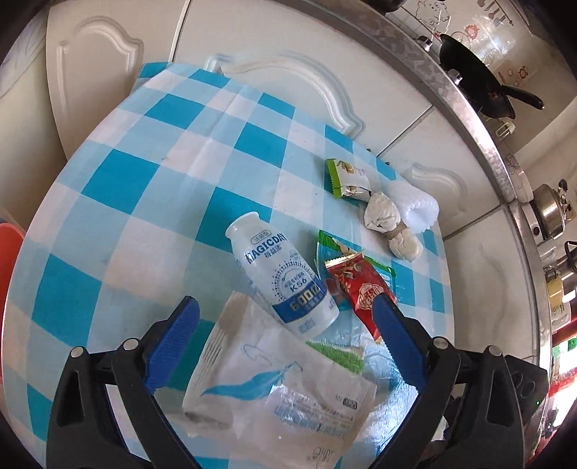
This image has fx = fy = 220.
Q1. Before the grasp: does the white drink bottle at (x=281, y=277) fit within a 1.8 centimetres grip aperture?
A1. No.

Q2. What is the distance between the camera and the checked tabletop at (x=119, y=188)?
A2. 14.3 centimetres.

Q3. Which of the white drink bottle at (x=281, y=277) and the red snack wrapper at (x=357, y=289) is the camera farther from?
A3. The red snack wrapper.

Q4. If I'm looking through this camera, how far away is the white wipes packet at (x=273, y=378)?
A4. 11.0 centimetres.

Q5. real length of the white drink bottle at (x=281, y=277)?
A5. 9.6 centimetres.

